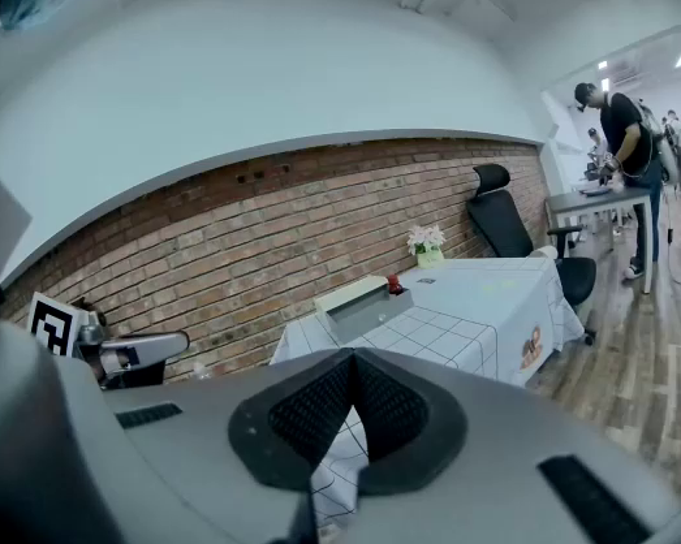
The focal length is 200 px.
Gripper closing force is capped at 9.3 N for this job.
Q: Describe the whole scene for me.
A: The gripper fills the bottom of the view, facing a table with a white grid-patterned cloth that holds an open grey container, a small red object and pink flowers. Behind it is a brick wall with a white wall above, and another device with a black-and-white square marker sits at left. On the right, an office chair stands on a wood-look floor and a person in dark clothes leans over a grey table.
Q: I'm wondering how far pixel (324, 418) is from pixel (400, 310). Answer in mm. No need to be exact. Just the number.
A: 504
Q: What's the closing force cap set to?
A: 9.3 N
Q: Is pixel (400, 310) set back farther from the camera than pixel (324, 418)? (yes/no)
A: Yes.
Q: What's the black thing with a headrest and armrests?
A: It's an office chair.
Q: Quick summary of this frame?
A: A wrist or hand-held gripper camera looks out over its dark jaws at a cloth-covered table by a brick wall, with people working in the background at right.
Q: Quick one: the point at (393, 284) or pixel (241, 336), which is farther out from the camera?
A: pixel (241, 336)
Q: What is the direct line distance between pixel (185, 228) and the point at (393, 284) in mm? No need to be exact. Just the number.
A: 822
